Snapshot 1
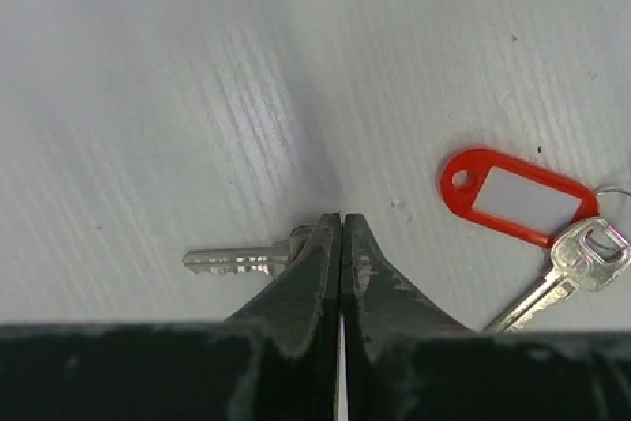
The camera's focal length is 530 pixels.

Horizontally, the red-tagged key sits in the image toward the right.
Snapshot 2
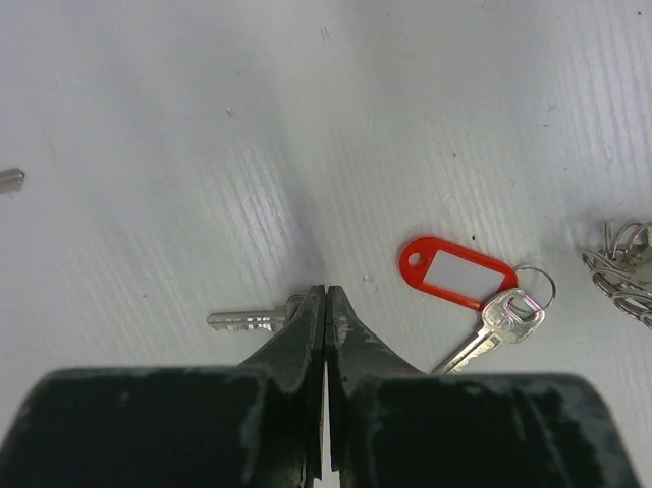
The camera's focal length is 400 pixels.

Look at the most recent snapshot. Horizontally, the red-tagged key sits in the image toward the right.
